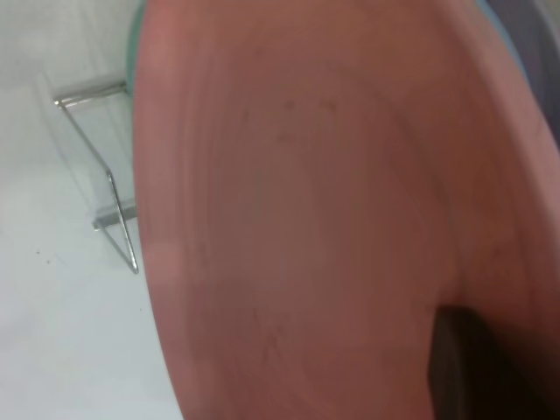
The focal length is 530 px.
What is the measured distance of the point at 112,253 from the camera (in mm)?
380

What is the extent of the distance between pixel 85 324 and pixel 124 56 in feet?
0.627

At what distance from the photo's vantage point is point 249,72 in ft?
0.641

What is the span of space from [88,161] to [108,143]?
1.7cm

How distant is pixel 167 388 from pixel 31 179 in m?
0.209

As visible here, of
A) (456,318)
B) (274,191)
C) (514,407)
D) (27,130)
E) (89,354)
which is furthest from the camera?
(89,354)

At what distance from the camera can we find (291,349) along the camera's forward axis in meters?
0.218

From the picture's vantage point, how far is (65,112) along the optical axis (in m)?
0.333

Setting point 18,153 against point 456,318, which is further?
point 18,153

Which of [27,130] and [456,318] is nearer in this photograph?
[456,318]

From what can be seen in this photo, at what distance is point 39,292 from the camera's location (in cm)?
36.4

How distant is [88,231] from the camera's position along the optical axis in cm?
36.6

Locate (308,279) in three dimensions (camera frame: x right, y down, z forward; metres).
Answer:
(0.013, 0.025, 0.203)

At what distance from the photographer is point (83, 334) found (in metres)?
0.391

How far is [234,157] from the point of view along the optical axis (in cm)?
22.2

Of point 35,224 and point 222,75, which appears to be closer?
point 222,75

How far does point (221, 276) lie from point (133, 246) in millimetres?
158

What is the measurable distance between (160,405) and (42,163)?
227 mm

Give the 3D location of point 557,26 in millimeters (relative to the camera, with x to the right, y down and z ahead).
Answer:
(142, -94, 269)

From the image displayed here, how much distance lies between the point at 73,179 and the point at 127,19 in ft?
0.352

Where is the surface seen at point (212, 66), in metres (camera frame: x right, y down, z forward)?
(-0.025, -0.058, 0.211)

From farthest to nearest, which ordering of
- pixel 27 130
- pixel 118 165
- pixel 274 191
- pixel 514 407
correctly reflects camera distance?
pixel 118 165
pixel 27 130
pixel 274 191
pixel 514 407

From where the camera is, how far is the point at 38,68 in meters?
0.317
